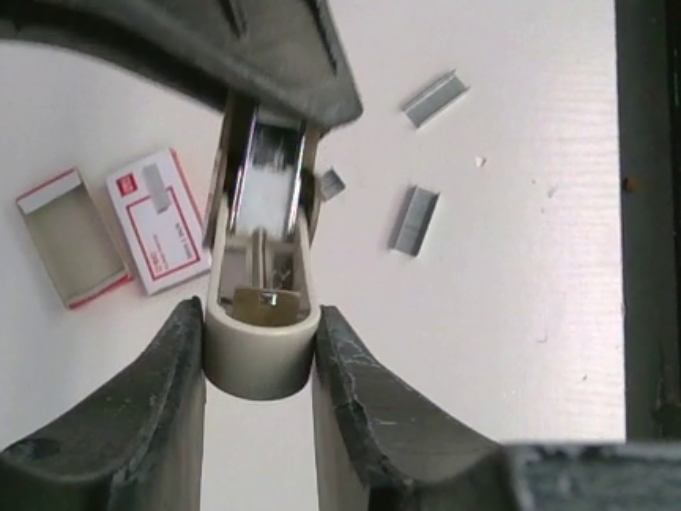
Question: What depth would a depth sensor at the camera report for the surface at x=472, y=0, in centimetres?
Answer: 37.5 cm

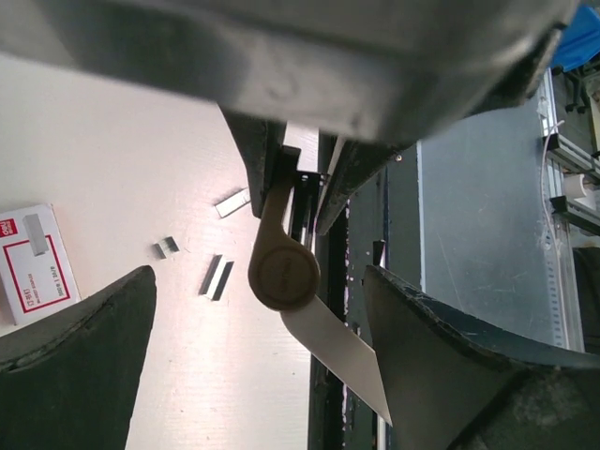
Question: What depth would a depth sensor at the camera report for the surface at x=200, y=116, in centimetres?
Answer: 34.0 cm

